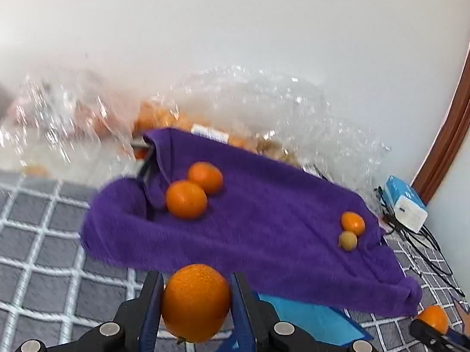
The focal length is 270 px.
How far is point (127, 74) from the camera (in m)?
0.420
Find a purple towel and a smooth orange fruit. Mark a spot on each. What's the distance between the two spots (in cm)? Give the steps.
Purple towel: at (272, 226), depth ≈ 29.6 cm
Smooth orange fruit: at (196, 300), depth ≈ 10.2 cm
Gap across the image ≈ 9.0 cm
Depth gap = 29.6 − 10.2 = 19.4 cm
Straight-line distance = √(gap across the image² + depth gap²) = √(9.0² + 19.4²) = 21.4 cm
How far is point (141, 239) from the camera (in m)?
0.194
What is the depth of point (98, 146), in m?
0.285
